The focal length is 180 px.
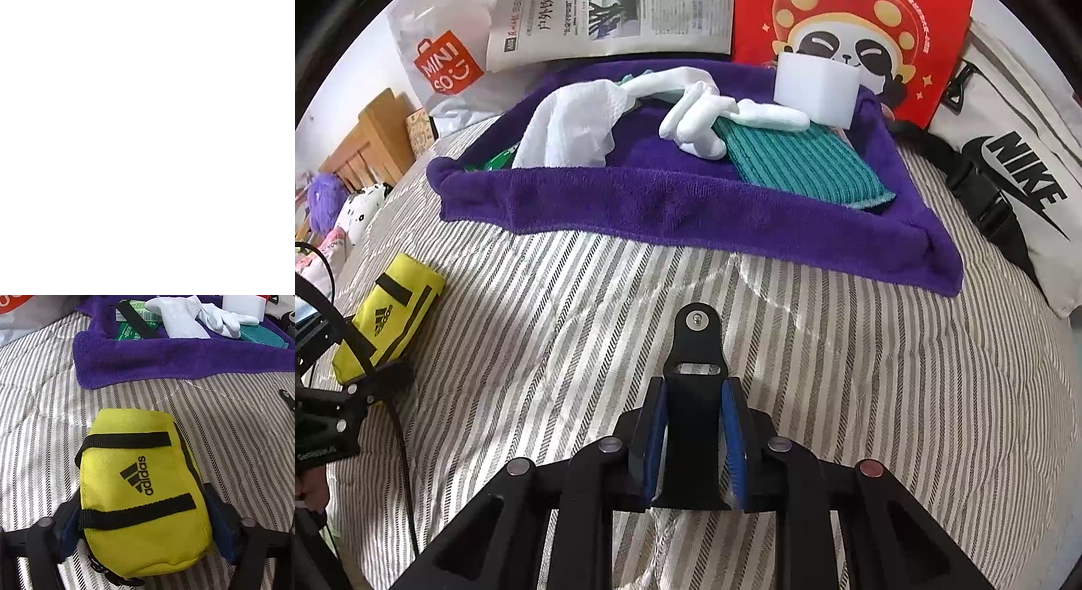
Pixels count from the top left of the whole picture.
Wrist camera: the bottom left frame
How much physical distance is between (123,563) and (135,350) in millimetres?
155

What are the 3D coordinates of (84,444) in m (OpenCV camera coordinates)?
(-0.038, 0.001, 0.107)

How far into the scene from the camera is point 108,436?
111 mm

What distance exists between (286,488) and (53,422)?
214mm

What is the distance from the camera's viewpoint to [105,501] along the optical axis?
0.291 ft

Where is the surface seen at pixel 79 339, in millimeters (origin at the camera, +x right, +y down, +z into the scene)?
(-58, -88, 131)

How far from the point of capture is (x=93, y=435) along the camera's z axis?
111mm

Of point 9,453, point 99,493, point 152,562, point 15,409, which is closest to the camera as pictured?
point 152,562

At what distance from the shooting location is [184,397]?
0.167 meters

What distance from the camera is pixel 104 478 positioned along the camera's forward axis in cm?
9.6

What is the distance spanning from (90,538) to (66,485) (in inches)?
2.20

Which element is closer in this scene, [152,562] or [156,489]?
[152,562]

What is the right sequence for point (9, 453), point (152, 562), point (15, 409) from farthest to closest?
point (15, 409)
point (9, 453)
point (152, 562)

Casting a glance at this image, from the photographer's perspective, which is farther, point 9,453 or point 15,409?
point 15,409

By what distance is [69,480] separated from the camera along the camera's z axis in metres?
0.123

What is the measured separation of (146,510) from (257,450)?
0.377 feet

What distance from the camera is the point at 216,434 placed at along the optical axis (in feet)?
0.486

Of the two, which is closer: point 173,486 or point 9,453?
point 173,486

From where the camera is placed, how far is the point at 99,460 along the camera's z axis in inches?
4.03

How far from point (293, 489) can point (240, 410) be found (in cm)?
9.4

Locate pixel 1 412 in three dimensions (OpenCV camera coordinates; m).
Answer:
(-0.157, -0.032, 0.150)

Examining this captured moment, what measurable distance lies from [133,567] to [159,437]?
7.6cm

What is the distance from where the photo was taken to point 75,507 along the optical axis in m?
0.084
